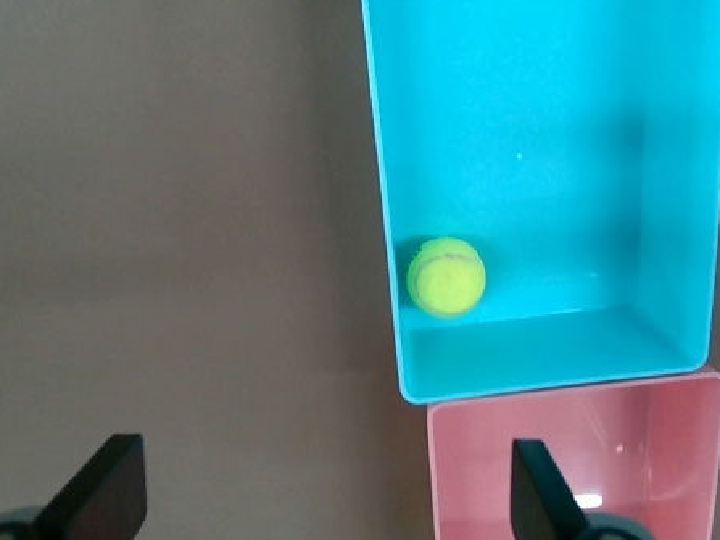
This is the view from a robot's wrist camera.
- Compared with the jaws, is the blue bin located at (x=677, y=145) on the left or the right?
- Right
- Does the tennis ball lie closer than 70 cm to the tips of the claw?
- Yes
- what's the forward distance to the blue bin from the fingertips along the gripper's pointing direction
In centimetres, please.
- Around 31.5 cm
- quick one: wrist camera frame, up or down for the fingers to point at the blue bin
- Up
